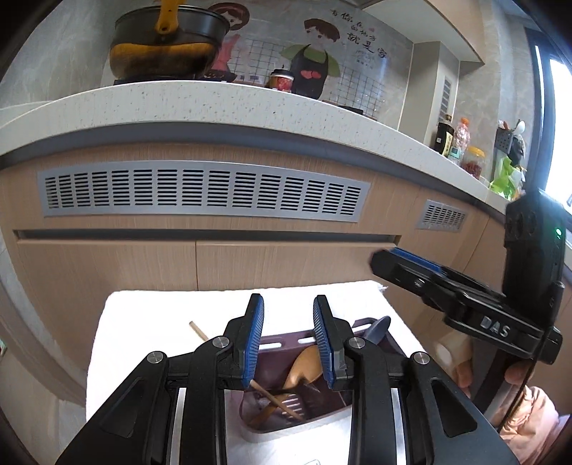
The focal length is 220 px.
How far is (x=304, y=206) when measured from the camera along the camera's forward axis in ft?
1.159

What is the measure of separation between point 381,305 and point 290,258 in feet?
0.745

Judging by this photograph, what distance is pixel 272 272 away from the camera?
406mm

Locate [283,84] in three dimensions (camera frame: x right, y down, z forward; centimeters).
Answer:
(-1.2, -55.1, 62.9)

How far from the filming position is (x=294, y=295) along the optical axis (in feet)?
1.373

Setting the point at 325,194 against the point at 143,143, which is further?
the point at 325,194

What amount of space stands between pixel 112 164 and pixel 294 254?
0.341 m

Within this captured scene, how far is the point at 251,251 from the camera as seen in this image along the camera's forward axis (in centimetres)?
37.0

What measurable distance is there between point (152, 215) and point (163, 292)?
142mm

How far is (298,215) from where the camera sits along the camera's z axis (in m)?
0.359

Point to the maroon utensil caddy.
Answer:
(286, 408)

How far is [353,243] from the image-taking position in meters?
0.442

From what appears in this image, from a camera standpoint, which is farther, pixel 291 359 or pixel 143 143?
pixel 143 143

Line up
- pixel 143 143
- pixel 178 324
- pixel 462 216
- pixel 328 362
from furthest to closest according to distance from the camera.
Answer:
pixel 462 216 > pixel 178 324 > pixel 143 143 > pixel 328 362

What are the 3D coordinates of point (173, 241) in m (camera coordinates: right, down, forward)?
(-0.180, -0.001, 0.319)

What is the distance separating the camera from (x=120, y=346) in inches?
8.69

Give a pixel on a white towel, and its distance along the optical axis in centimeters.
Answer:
(150, 322), 27.9 centimeters

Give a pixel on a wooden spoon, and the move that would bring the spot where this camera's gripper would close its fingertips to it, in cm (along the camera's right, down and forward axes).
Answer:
(304,368), offset (1.8, 9.3, 6.5)

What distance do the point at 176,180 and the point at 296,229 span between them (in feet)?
0.684

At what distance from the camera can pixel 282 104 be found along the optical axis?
23.8 cm
